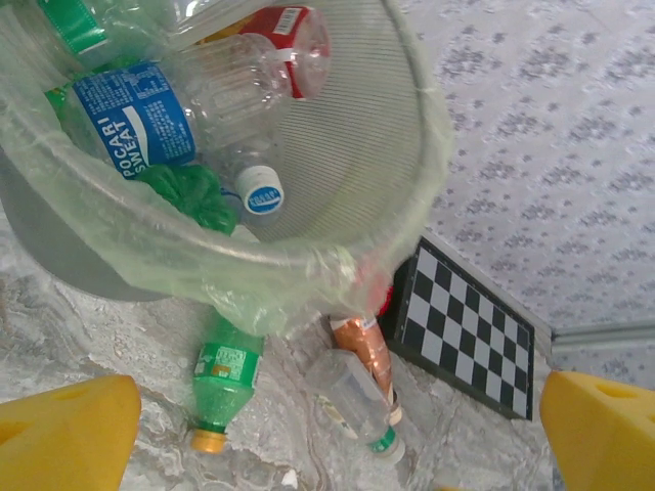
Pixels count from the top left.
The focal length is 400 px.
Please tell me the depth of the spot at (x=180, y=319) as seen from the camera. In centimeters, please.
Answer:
The camera is 41.7 cm from the spot at (x=180, y=319).
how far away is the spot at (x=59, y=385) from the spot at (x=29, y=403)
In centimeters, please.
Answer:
About 32.9 cm.
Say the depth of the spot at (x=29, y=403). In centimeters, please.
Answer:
Roughly 7.6 cm from the viewpoint.
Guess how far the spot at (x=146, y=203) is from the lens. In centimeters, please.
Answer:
About 14.3 cm.
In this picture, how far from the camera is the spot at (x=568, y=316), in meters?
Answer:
It's roughly 0.890 m from the lens.
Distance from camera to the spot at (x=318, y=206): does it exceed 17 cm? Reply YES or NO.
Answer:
YES.
